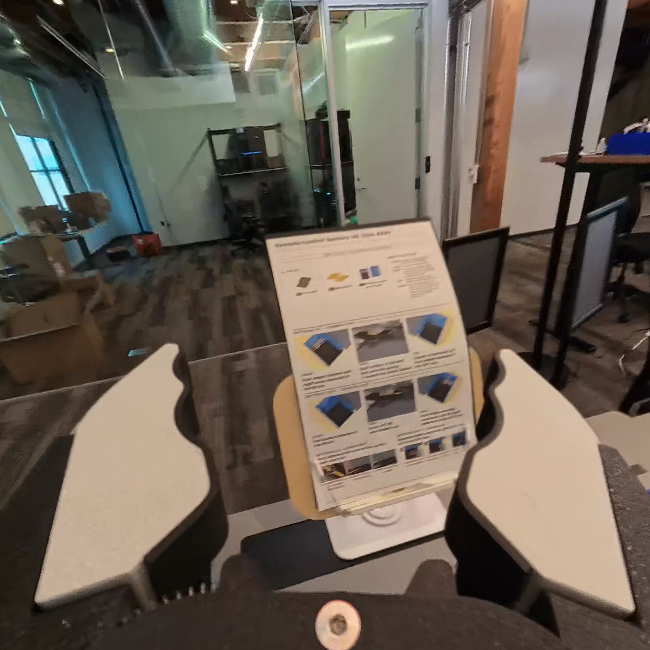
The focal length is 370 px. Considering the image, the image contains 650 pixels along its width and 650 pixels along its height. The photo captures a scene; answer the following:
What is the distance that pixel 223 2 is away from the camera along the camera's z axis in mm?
5118

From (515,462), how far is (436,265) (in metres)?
0.579

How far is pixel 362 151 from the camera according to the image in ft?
15.146

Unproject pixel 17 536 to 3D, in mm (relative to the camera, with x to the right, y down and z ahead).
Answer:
(-51, 36, 62)

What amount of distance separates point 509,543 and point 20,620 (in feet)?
0.245

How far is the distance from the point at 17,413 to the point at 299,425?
2.873m

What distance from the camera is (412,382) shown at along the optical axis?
0.577 metres

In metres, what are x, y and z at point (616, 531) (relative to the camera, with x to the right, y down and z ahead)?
(0.052, 0.037, 0.060)

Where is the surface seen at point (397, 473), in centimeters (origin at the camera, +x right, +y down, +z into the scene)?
(11.9, 24.3, 57.3)

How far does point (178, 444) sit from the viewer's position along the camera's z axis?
0.080m

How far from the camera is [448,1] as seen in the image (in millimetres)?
3611

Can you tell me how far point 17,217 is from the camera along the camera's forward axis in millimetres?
5191

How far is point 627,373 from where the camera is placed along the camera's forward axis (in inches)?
85.22

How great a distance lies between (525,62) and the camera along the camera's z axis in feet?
14.740

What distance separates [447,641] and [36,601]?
58mm

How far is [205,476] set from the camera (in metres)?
0.073
